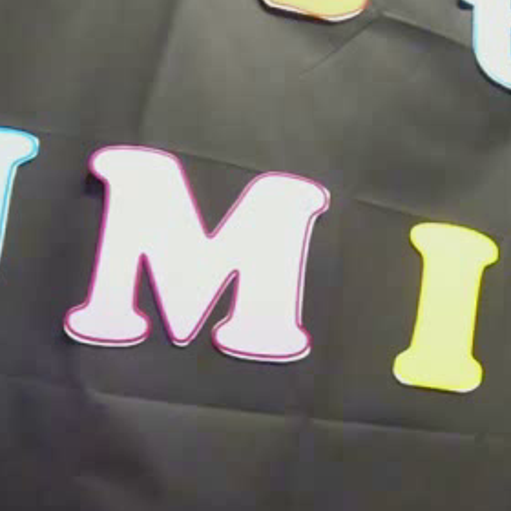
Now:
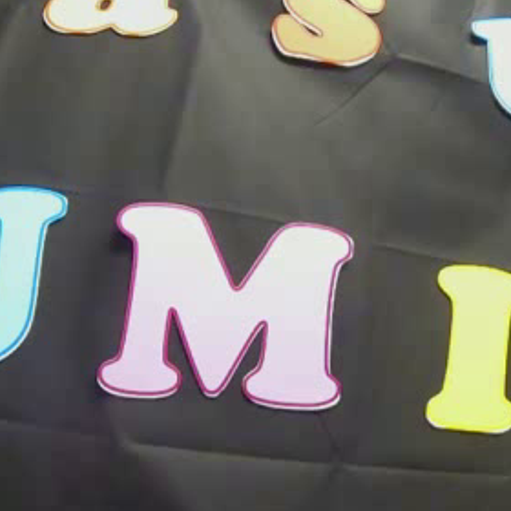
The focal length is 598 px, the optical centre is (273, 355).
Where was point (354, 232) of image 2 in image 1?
[331, 184]
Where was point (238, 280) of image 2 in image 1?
[211, 227]
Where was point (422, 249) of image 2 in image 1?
[397, 204]
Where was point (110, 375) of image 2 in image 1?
[77, 321]
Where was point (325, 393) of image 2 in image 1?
[295, 345]
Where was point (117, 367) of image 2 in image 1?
[85, 314]
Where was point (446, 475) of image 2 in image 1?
[411, 432]
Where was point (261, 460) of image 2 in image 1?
[228, 412]
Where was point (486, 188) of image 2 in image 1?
[463, 149]
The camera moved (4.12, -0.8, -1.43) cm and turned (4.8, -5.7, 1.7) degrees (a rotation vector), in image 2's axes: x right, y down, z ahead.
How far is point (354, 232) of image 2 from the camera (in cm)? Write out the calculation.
In image 1: (331, 184)
Lens distortion: too large to triangulate
Estimated depth ~ 89.2 cm
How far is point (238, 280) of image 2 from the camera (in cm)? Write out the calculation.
In image 1: (211, 227)
Lens distortion: too large to triangulate
Estimated depth ~ 85.8 cm
